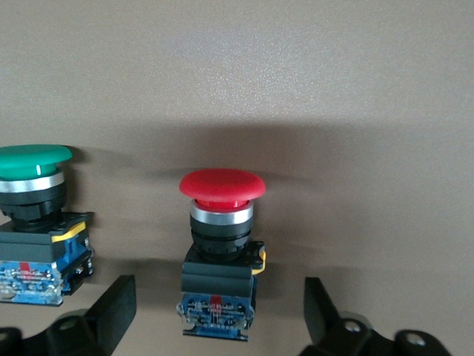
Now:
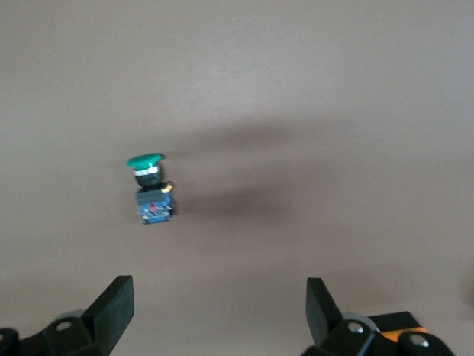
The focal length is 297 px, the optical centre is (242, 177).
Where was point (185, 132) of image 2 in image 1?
[138, 113]
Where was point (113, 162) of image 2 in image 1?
out of view
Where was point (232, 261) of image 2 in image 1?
out of view
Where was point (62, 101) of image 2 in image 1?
out of view
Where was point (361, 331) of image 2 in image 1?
on the gripper
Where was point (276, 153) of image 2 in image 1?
[336, 204]
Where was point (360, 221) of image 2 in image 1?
out of view
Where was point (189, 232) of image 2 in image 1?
hidden
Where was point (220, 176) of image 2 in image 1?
hidden
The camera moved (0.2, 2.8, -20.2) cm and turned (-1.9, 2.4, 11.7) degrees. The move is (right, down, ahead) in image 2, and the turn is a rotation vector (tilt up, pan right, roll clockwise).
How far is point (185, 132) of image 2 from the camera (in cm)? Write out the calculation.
In image 1: (138, 113)
Lens distortion: small
Without the rotation = (138, 113) rotated by (1.9, -2.4, -11.7) degrees = (111, 126)
Shift in x = 111 − 185 = -74 px
Pixels from centre = 111 − 242 = -131 px
Depth = (focal length × move right − pixels from centre × move ahead) ÷ shift = (297 × 0.2 − (-131) × (-20.2)) ÷ (-74) = (59.4 − 2646.2) ÷ (-74) = -2586.8 ÷ (-74) = 35.0 cm
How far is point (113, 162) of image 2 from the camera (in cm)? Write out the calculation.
In image 1: out of view, so can't triangulate
Estimated depth ≈ 36.0 cm
